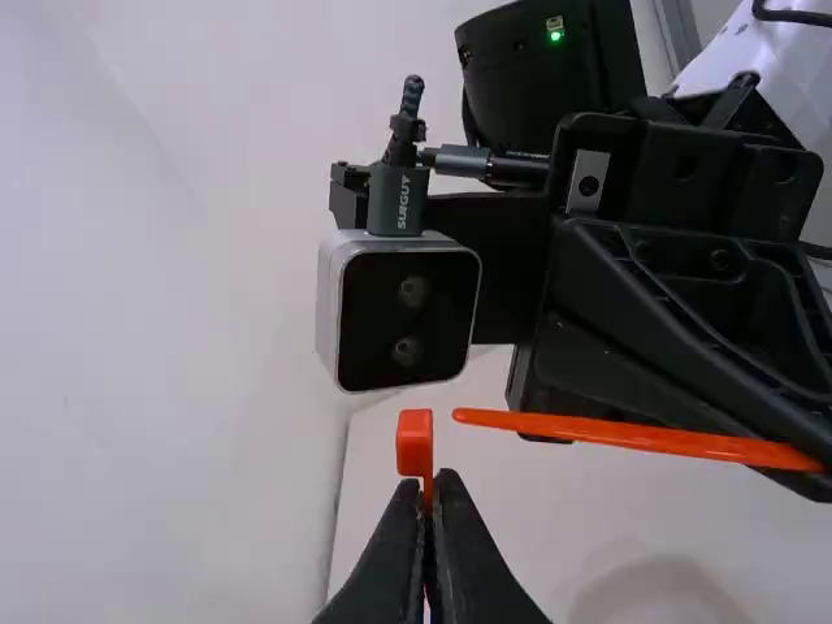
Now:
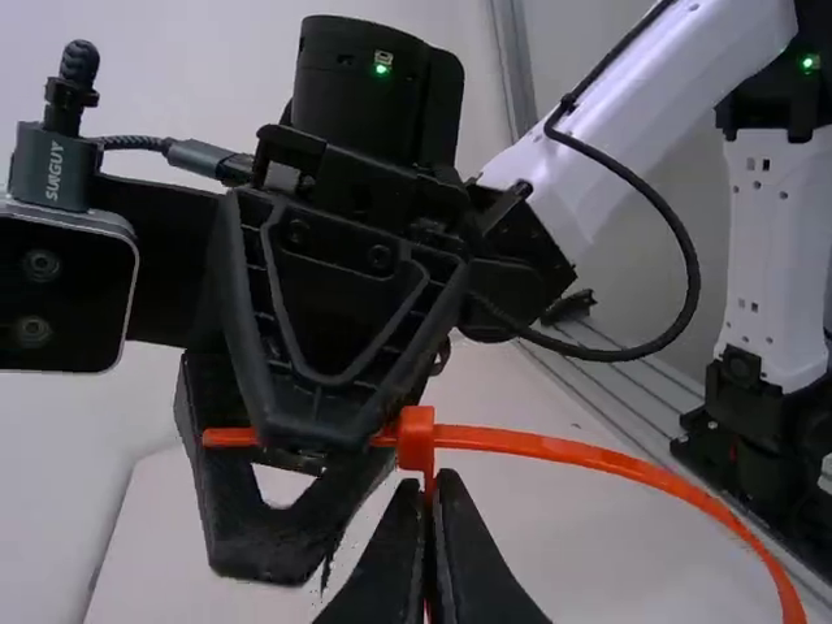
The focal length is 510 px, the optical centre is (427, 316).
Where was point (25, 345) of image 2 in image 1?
moved
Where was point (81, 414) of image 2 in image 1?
[305, 379]
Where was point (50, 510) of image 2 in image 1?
[297, 452]
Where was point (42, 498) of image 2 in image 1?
[291, 443]
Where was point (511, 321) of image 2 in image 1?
moved
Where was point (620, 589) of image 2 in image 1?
out of view
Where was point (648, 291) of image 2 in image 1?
out of view
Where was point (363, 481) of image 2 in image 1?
moved
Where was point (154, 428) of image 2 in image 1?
hidden
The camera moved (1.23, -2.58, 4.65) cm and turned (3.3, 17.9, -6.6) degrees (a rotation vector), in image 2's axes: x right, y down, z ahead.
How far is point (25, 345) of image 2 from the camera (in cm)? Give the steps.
In image 1: it moved, so can't triangulate
Depth by eye ≈ 13.9 cm
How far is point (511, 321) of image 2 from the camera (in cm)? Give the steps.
In image 1: it moved, so can't triangulate
Depth by eye ≈ 23.5 cm
